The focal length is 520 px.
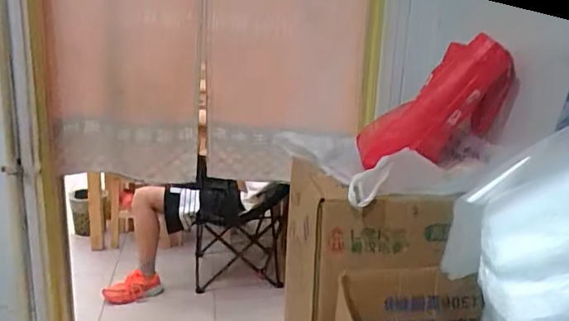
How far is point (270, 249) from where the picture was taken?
8.278ft

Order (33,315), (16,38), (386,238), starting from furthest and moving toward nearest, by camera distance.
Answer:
(33,315)
(16,38)
(386,238)

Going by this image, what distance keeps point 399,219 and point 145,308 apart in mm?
1957

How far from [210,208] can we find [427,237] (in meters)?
1.658

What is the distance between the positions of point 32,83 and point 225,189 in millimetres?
1187

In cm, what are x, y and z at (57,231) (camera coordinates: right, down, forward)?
(-65.3, 20.3, 149.1)

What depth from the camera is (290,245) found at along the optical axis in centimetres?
101.5

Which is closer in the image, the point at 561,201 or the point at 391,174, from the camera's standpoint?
the point at 561,201

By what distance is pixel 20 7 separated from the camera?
46.17 inches

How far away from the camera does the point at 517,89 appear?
36.79 inches

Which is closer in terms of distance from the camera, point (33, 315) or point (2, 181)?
point (2, 181)

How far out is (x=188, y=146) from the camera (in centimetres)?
130.8

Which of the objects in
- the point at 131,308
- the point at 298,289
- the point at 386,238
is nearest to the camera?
the point at 386,238

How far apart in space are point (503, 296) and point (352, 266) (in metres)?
0.507

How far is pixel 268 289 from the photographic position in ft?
8.011

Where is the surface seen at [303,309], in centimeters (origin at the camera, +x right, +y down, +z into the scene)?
(3.7, 28.5, 99.0)

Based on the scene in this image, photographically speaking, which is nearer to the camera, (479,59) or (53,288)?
(479,59)

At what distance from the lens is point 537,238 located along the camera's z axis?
1.150 ft

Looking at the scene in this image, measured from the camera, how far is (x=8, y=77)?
1213mm

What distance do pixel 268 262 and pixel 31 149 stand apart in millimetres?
1502

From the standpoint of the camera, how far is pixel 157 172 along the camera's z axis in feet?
4.356

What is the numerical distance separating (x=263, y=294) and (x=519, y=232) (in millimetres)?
2171

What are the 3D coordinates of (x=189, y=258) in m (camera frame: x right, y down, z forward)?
(-0.472, 0.489, 2.587)
